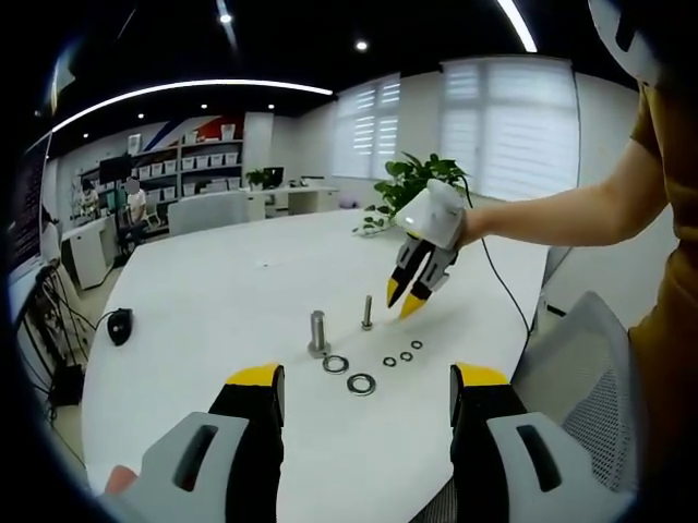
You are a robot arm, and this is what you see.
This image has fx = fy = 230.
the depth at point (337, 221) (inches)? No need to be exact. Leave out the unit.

44

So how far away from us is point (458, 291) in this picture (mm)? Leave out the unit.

511

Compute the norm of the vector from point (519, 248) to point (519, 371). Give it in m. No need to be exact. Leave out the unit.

0.86

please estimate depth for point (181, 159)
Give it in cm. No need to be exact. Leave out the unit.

298

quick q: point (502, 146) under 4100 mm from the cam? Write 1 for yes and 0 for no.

1

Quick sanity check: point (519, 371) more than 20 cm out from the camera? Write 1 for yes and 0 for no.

1

